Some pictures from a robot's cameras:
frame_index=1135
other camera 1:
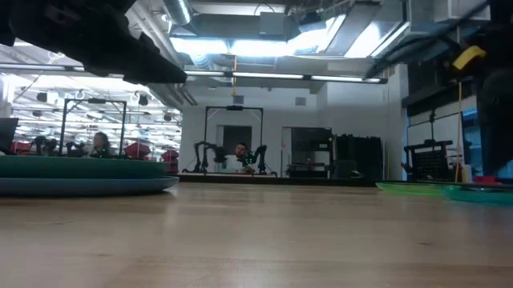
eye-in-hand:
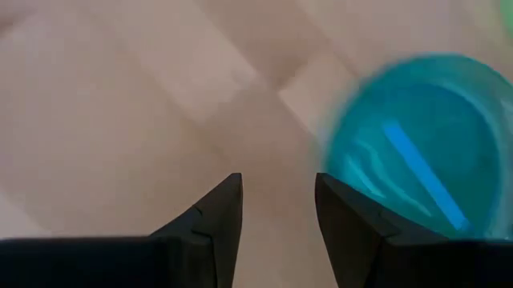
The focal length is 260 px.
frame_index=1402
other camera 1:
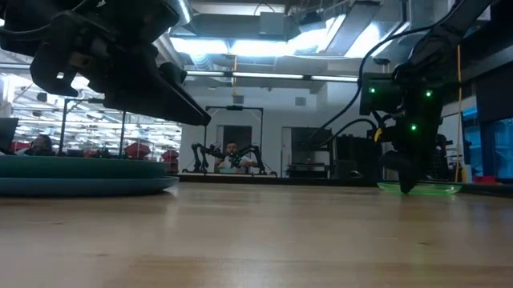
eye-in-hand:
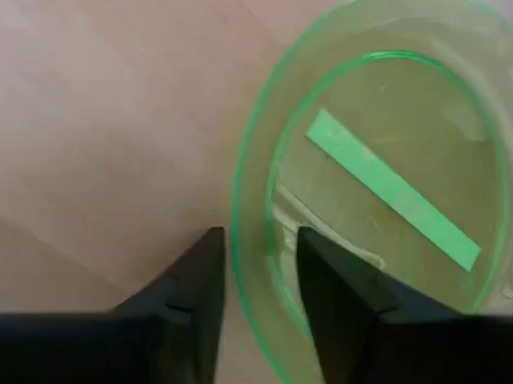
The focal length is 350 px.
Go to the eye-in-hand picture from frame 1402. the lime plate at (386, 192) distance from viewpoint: 5.2 inches
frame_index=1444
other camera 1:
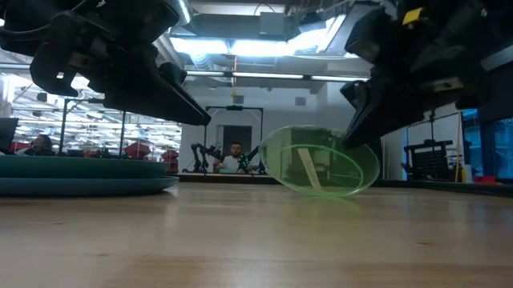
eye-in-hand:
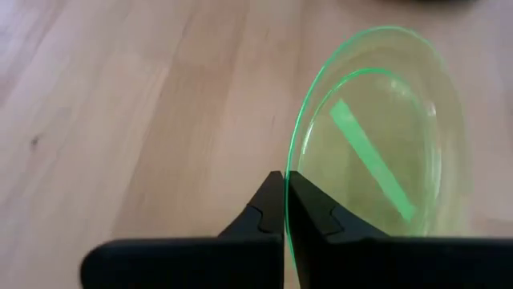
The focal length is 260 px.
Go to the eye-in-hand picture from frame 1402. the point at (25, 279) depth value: 3.4 inches
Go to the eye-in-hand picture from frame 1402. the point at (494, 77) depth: 6.1 inches
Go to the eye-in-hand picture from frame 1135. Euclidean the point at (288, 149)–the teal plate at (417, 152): 3.3 inches
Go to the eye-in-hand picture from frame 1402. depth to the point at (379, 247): 5.1 inches
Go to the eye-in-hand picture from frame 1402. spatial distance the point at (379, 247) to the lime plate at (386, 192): 0.8 inches
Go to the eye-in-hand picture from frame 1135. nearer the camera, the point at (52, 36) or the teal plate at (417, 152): the point at (52, 36)
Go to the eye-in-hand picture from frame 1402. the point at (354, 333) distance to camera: 2.7 inches
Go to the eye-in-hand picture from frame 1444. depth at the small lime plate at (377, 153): 7.4 inches
